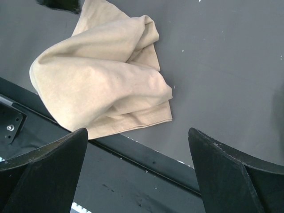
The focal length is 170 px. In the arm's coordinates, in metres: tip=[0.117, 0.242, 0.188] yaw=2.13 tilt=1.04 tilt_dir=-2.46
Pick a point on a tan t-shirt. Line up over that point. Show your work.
Tan t-shirt: pixel (102, 85)
Going straight down, the gripper lands at: (157, 134)
Gap right in the picture ≈ -0.071 m
Gap up in the picture ≈ 0.070 m
Picture right, in the arm's axes = (cos(yaw), sin(yaw)) = (cos(2.13), sin(2.13)) = (-0.531, 0.848)
Picture up, in the arm's axes = (-sin(yaw), cos(yaw)) = (-0.848, -0.531)
Move = gap right × picture right + gap up × picture up = -0.071 × (-0.531, 0.848) + 0.070 × (-0.848, -0.531) = (-0.022, -0.097) m
New position = tip + move = (0.117, 0.242) + (-0.022, -0.097) = (0.095, 0.145) m
Length of the move = √((-0.022)² + (-0.097)²) = 0.099 m
Lined up to begin with (within 0.02 m)? 0.099 ≥ 0.02, so no
